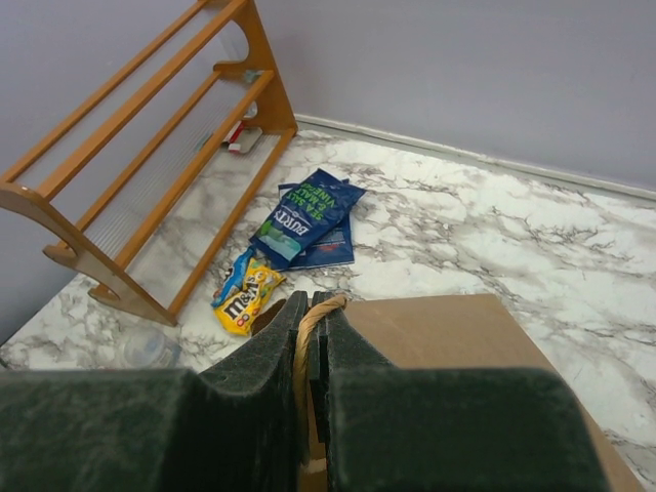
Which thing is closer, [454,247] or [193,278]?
[454,247]

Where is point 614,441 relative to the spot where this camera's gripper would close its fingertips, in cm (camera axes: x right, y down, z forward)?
(30.6, 18.5, 27.0)

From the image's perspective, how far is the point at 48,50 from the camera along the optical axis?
656mm

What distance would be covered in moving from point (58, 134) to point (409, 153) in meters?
0.562

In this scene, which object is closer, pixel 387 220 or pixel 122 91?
pixel 122 91

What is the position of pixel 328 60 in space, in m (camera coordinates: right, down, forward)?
(-0.002, -0.358, 0.770)

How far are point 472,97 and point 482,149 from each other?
4.00 inches

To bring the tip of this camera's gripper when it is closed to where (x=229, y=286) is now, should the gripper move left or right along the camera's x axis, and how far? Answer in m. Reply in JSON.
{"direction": "left", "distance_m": 0.148}

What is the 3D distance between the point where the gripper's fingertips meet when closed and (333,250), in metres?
0.503

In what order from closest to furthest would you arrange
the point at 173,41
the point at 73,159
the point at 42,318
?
the point at 73,159, the point at 173,41, the point at 42,318

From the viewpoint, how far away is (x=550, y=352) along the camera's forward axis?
0.487m

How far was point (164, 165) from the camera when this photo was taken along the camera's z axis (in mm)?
674

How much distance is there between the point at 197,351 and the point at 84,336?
230mm

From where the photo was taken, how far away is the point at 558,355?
483 millimetres

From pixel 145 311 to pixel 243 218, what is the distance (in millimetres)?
239

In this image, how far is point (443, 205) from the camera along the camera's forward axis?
0.669 meters

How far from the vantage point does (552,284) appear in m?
0.540

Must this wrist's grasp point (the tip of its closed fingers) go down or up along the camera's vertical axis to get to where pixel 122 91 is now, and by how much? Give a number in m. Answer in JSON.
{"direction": "up", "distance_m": 0.239}

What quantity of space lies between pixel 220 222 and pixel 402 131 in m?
0.397

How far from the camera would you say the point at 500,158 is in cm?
70.5

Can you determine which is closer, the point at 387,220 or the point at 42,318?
the point at 387,220

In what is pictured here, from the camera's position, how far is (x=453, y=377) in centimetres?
3.4

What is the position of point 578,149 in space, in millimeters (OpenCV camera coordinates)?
(384, -152, 616)

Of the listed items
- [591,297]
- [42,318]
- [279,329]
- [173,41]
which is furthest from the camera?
[42,318]

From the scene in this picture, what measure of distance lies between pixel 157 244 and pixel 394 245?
453mm

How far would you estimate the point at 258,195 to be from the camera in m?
0.793

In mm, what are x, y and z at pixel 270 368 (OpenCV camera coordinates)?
(-11, 23, 77)
